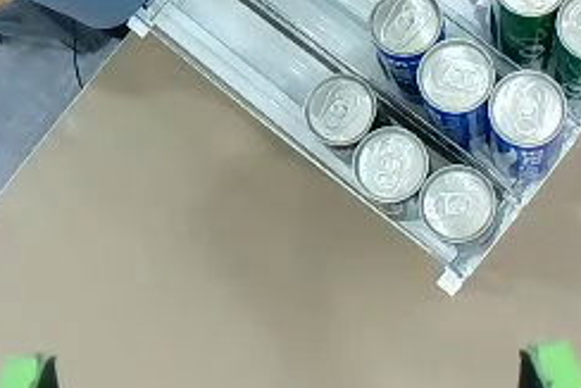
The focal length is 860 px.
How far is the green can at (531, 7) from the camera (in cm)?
59.1
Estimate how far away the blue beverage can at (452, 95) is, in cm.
57.3
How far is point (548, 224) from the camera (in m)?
0.659
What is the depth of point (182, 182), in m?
0.737
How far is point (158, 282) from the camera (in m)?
0.719
